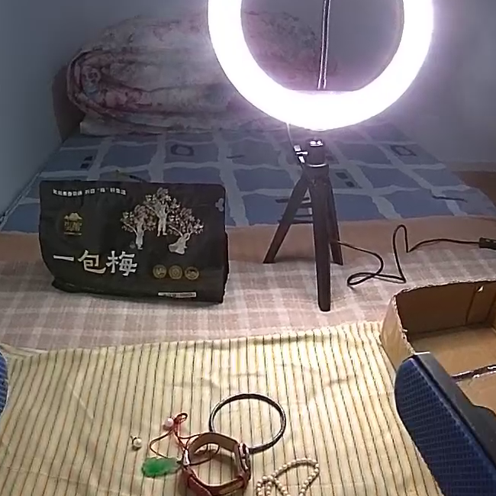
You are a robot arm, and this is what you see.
the black snack bag at pixel (x=111, y=238) est. width: 144 mm
depth to the green pendant: 365 mm
